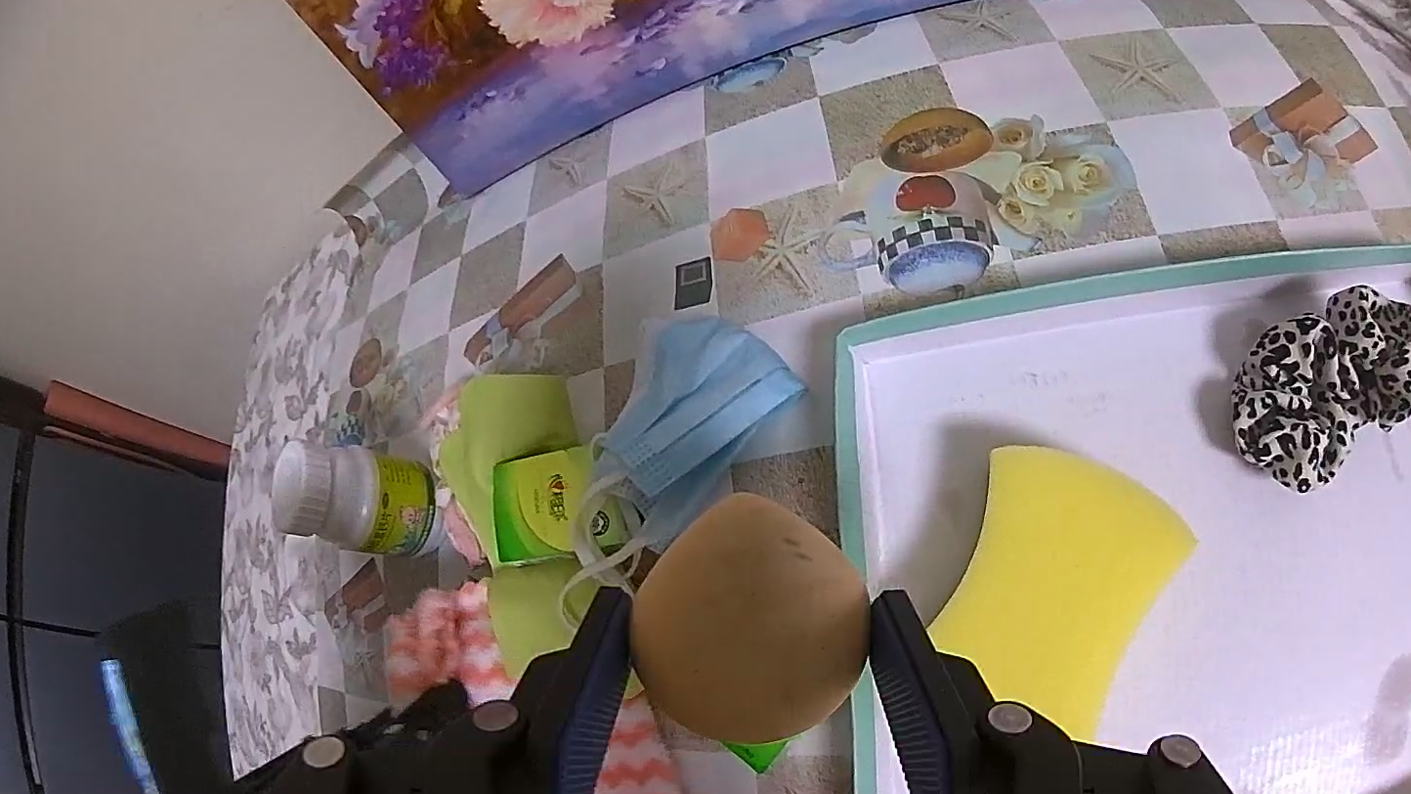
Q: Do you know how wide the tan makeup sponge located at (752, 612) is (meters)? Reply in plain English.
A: Edge to edge, the tan makeup sponge located at (752, 612) spans 0.045 meters.
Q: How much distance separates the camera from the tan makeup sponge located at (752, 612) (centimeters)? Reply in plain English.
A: The tan makeup sponge located at (752, 612) is at a depth of 10.4 centimeters.
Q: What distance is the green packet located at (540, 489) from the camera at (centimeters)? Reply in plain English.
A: Seen from the camera, the green packet located at (540, 489) lies at a depth of 25.4 centimeters.
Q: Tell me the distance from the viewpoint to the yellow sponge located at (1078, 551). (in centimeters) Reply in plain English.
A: The camera is separated from the yellow sponge located at (1078, 551) by 15.7 centimeters.
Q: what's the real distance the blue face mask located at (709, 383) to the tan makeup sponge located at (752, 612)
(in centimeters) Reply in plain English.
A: From the blue face mask located at (709, 383) to the tan makeup sponge located at (752, 612) it is 13.8 centimeters.
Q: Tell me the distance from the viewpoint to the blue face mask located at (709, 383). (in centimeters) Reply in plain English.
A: The range from the camera to the blue face mask located at (709, 383) is 23.1 centimeters.
